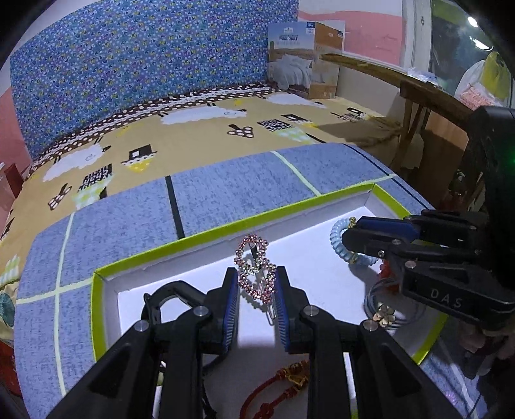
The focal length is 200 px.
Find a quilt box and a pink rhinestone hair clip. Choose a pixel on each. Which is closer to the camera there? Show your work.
Quilt box: at (303, 61), depth ≈ 83.1 cm
Pink rhinestone hair clip: at (255, 267), depth ≈ 12.8 cm
Compare the depths: 12.8 < 83.1
Closer: pink rhinestone hair clip
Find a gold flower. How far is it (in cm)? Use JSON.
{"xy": [385, 313], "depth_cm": 10.9}
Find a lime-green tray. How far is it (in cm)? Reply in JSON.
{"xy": [206, 234], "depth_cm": 13.7}
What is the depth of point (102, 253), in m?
0.154
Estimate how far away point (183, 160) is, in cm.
41.2
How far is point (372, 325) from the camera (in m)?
0.063
